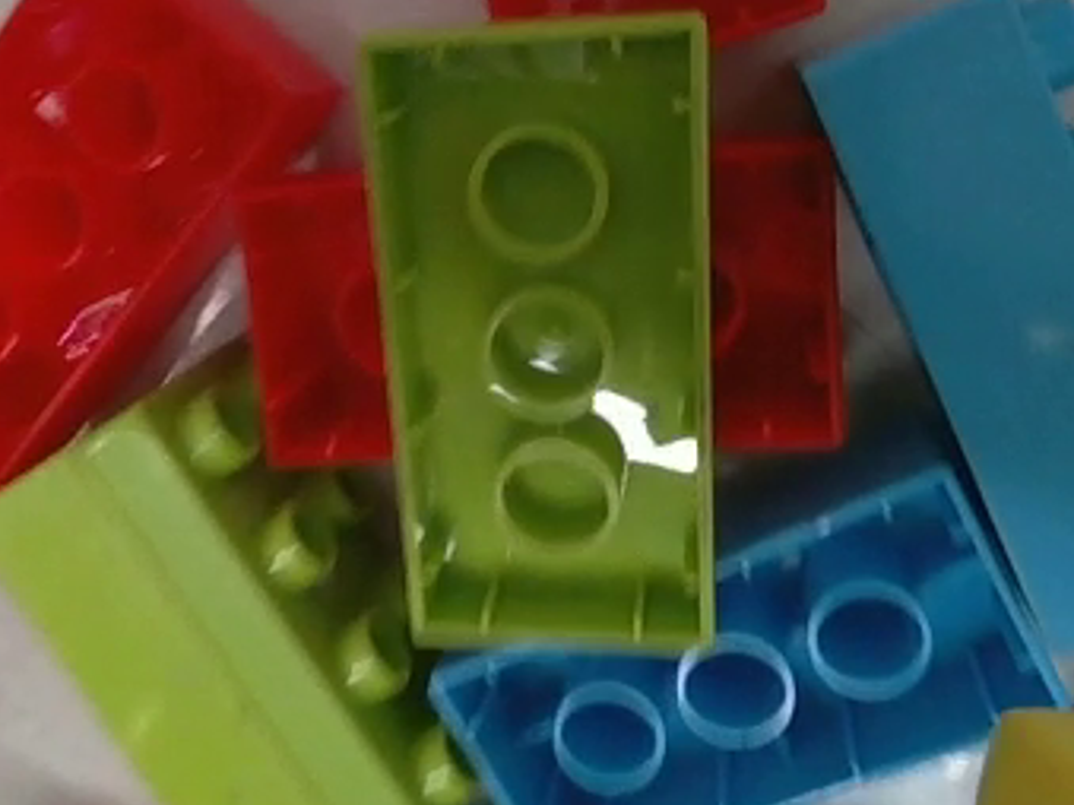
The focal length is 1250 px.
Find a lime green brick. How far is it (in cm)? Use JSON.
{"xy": [537, 147], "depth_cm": 11.9}
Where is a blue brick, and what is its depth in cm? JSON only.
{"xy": [993, 213], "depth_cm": 11.3}
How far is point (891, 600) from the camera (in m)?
0.137
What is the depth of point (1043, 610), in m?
0.120
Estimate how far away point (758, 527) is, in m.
0.136
